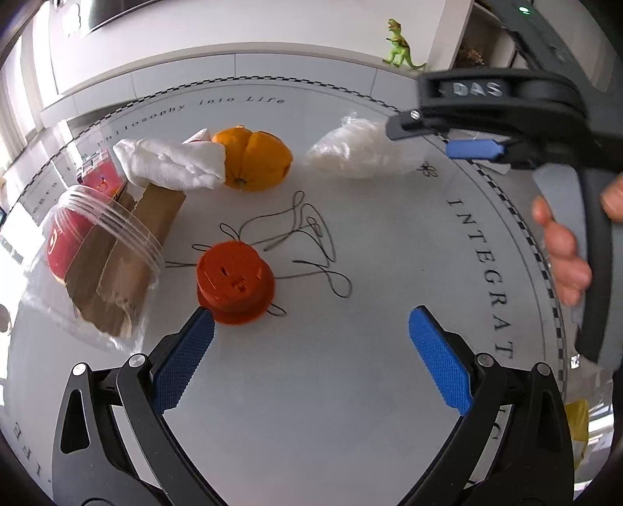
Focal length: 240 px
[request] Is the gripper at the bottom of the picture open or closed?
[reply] The gripper is open, with its two blue-padded fingers spread apart.
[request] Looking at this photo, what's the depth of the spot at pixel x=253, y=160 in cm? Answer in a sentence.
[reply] The estimated depth of the spot at pixel x=253, y=160 from the camera is 15.3 centimetres.
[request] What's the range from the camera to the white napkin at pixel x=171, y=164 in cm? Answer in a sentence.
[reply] Along the camera's viewing axis, the white napkin at pixel x=171, y=164 is 11.2 centimetres out.
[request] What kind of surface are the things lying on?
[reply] They are lying on a pale, round tabletop with lettering around its edge.
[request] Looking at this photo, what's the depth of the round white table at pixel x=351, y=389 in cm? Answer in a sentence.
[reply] The round white table at pixel x=351, y=389 appears at a camera distance of 11.8 centimetres.
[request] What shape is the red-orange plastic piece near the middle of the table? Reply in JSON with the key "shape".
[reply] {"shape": "round"}
